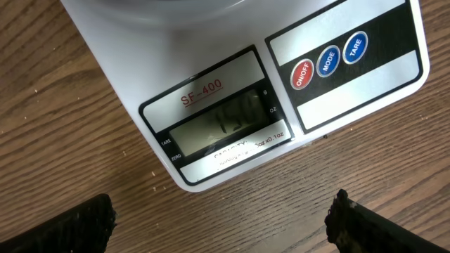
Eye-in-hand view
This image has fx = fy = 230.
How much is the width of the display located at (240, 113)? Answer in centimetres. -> The display located at (240, 113): about 1.8 cm.
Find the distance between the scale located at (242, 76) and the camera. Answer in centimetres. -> 11.5 cm from the camera.
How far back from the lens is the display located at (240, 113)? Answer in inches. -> Its depth is about 4.8 in.
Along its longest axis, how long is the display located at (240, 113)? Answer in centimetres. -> I'd put the display located at (240, 113) at 5.1 cm.
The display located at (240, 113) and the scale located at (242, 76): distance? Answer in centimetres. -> My estimate is 2.0 cm.
